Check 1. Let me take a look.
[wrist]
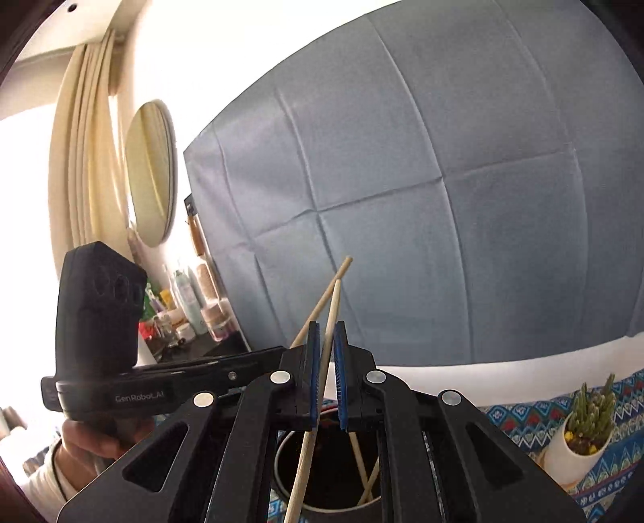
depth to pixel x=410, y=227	33.5 cm.
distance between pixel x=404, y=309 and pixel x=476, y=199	20.5 cm.
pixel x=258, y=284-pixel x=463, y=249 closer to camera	Pixel x=463, y=249.
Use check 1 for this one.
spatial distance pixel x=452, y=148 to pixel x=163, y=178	80.3 cm.
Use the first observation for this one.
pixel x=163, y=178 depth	65.3 cm.
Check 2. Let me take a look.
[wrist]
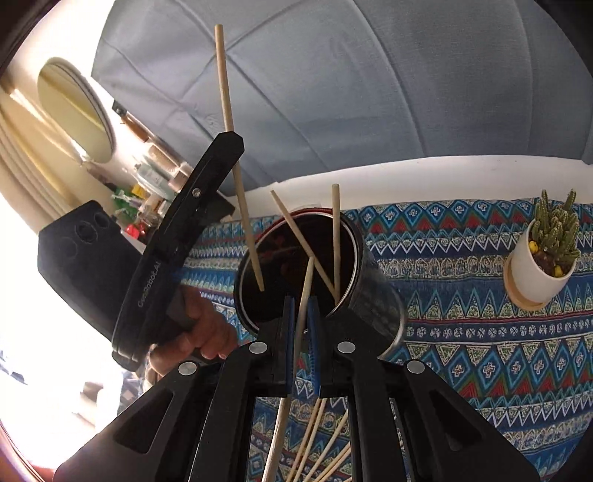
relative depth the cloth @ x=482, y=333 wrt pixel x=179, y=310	2.5 cm.
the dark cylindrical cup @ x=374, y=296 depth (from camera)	14.8 cm.
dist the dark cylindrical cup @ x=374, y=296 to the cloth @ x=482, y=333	16.6 cm.
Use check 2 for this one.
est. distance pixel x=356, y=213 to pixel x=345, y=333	29.4 cm.
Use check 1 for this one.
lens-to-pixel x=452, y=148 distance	26.6 cm.
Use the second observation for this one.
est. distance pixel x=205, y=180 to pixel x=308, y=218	9.1 cm.
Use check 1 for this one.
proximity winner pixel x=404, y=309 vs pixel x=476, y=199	Pixel x=476, y=199.
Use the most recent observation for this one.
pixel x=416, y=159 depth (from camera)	33.6 cm.
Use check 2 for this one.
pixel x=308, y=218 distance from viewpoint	18.4 cm.
